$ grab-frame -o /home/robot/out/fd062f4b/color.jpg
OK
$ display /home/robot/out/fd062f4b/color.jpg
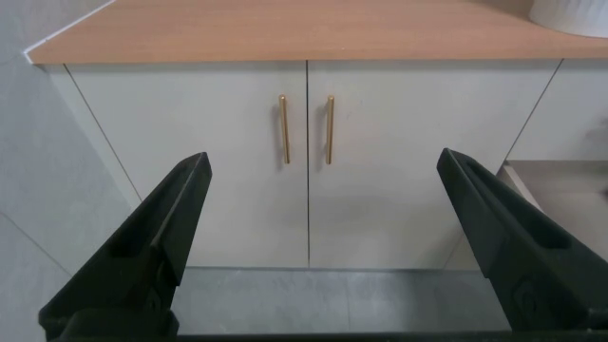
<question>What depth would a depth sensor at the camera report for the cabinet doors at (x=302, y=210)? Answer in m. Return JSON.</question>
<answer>{"result_m": 0.777}</answer>
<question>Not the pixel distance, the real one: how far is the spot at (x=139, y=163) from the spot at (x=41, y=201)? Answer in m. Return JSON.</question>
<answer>{"result_m": 0.189}</answer>
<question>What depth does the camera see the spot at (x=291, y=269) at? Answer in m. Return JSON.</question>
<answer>{"result_m": 1.130}</answer>
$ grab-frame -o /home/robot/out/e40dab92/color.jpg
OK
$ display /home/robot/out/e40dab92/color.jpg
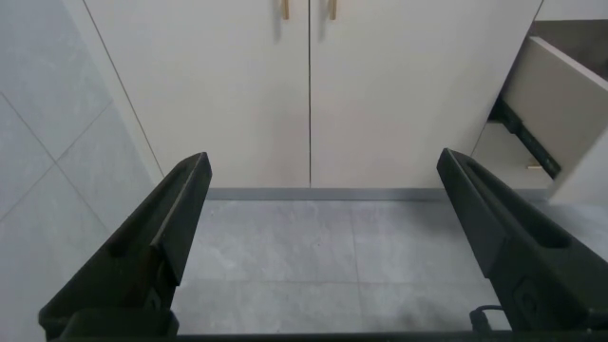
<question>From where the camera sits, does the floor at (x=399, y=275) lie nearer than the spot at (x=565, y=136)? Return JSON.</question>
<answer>{"result": false}</answer>
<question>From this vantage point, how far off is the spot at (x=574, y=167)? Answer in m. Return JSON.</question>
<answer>{"result_m": 0.494}</answer>
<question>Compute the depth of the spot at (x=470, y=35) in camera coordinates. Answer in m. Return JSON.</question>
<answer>{"result_m": 0.584}</answer>
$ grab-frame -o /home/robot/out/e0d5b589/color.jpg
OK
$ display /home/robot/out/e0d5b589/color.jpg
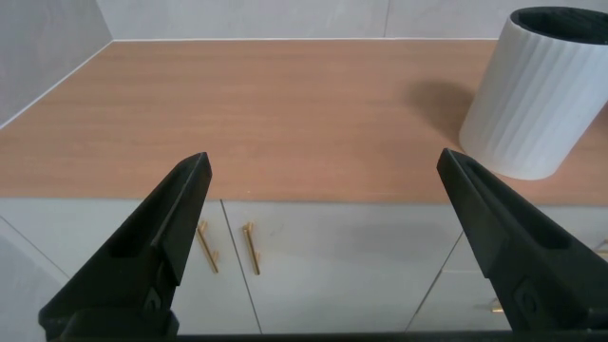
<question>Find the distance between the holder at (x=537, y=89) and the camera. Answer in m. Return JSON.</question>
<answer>{"result_m": 0.374}</answer>
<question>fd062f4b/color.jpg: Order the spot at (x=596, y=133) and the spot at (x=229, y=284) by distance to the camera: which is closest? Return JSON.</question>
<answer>{"result": "spot at (x=596, y=133)"}</answer>
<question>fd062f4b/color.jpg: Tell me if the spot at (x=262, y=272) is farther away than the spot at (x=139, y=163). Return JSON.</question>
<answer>{"result": true}</answer>
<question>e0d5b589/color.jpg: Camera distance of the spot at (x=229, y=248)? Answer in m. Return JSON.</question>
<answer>{"result_m": 0.584}</answer>
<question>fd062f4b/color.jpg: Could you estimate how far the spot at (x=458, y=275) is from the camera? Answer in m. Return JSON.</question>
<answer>{"result_m": 1.083}</answer>
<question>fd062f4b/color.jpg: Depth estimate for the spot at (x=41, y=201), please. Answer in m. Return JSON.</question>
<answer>{"result_m": 0.528}</answer>
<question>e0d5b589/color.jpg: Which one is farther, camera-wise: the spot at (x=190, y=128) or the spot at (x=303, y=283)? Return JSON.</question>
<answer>{"result": "spot at (x=303, y=283)"}</answer>
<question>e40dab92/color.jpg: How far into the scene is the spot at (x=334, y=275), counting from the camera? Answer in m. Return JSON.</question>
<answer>{"result_m": 0.843}</answer>
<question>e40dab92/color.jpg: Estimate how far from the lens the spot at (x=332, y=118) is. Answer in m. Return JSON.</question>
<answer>{"result_m": 0.729}</answer>
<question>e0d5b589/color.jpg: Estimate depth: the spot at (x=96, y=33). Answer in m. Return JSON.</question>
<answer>{"result_m": 0.824}</answer>
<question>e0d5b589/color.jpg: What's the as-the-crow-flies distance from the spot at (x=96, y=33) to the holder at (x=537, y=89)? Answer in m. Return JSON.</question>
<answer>{"result_m": 0.990}</answer>
